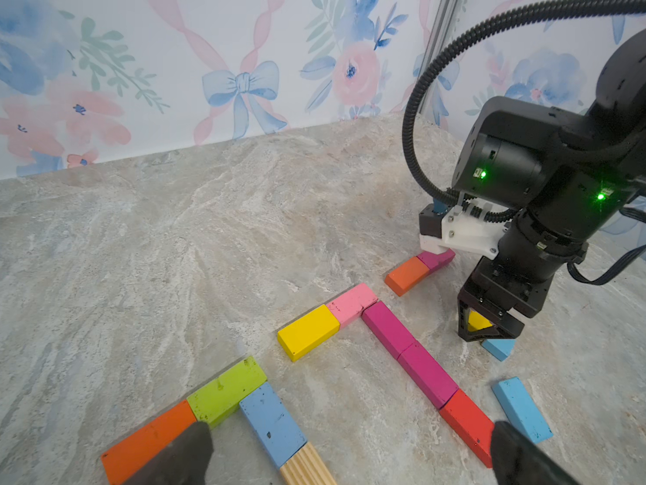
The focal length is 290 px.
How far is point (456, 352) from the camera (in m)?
0.341
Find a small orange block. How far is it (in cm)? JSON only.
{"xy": [129, 455], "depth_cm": 21.5}
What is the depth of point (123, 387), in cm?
25.5
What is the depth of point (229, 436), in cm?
24.6
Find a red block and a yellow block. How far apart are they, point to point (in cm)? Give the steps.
Red block: pixel (469, 422), depth ≈ 27.8 cm
Yellow block: pixel (307, 333), depth ≈ 30.5 cm
Difference across the image ≈ 17.4 cm
Depth difference = 30.5 - 27.8 = 2.7 cm
Distance = sqrt(difference across the image^2 + depth difference^2) = sqrt(17.4^2 + 2.7^2) = 17.6 cm
